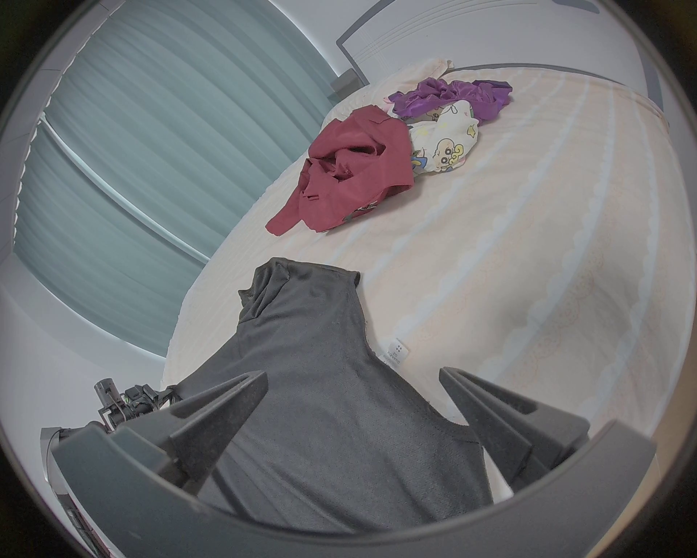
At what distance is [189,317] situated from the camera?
0.741m

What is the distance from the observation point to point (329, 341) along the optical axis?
19.7 cm

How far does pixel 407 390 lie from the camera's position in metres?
0.130

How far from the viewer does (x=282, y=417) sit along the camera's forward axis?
0.589ft

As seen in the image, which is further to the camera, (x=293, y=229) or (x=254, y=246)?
(x=254, y=246)

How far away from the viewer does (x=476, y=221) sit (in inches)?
6.59

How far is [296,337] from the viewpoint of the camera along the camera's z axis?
0.228 m

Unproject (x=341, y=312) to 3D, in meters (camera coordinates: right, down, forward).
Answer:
(-0.007, 0.036, 0.207)

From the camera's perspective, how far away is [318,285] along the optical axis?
24.7 centimetres

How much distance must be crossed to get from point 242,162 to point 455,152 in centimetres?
145.6

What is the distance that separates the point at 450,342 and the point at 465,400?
78 mm

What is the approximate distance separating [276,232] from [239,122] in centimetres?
123.6

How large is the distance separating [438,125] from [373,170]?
12.5 cm

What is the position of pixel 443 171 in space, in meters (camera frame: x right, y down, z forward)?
(0.134, -0.150, 0.224)

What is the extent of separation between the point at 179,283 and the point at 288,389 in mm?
1859

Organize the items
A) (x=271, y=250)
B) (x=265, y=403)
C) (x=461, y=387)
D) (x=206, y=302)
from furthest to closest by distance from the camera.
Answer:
(x=206, y=302), (x=271, y=250), (x=265, y=403), (x=461, y=387)

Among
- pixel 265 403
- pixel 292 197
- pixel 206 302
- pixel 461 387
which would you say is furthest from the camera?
pixel 206 302

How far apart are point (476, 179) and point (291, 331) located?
308mm

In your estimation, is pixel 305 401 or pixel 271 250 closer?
pixel 305 401

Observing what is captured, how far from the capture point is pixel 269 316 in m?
0.283

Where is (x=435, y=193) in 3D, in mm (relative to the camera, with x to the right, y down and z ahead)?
(114, -111, 217)

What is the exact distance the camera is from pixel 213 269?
0.850 m

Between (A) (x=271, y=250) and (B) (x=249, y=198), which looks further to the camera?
(B) (x=249, y=198)
